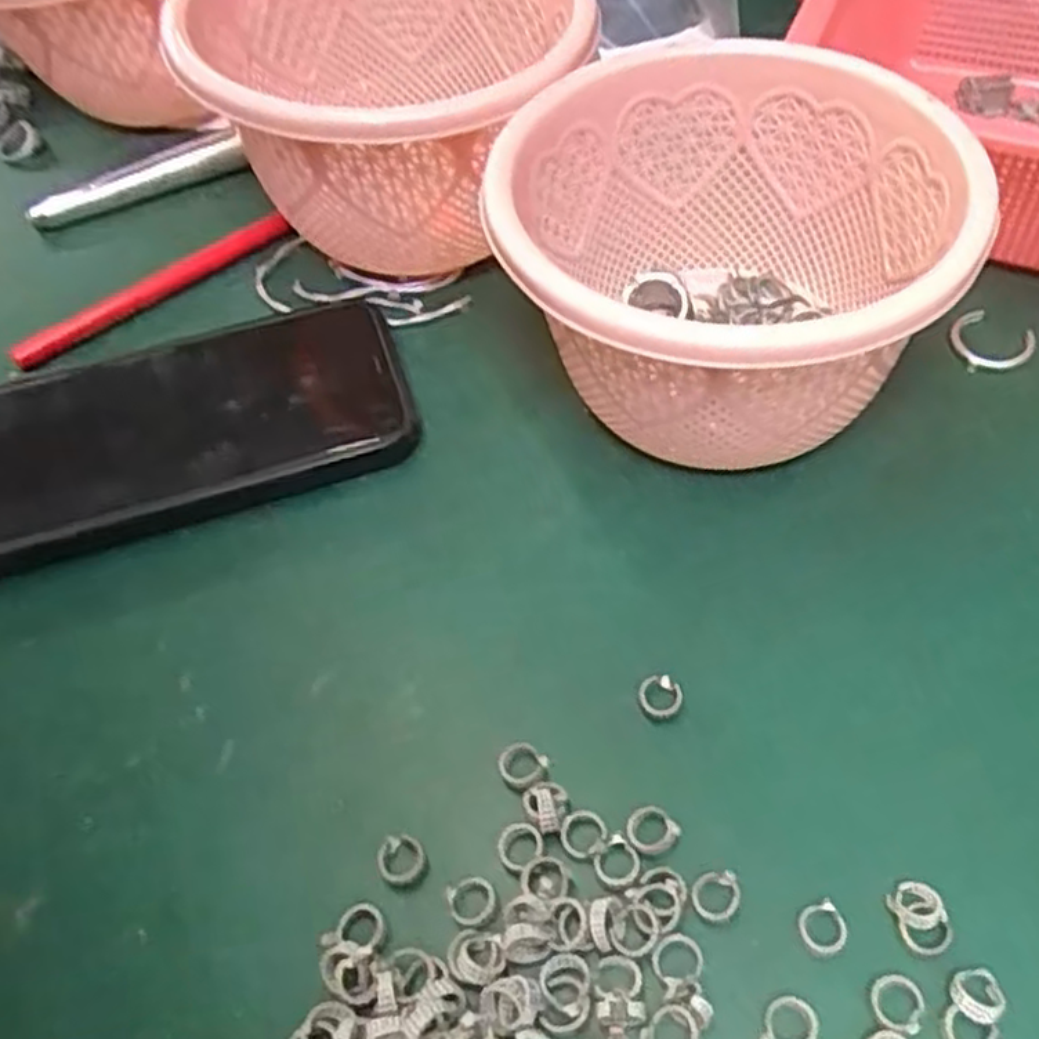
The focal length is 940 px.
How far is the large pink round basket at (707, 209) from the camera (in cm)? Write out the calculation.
Edge pixels: (482, 224), (998, 224)
Actual size ≈ 17.4 cm
Apparent size = 998 - 482 = 516 px
Depth = focal length * actual size / apparent size = 940 * 17.4 / 516 = 31.7 cm
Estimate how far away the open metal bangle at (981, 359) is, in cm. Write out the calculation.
Edge pixels: (948, 340), (1036, 340)
Actual size ≈ 3.4 cm
Apparent size = 1036 - 948 = 88 px
Depth = focal length * actual size / apparent size = 940 * 3.4 / 88 = 36.3 cm
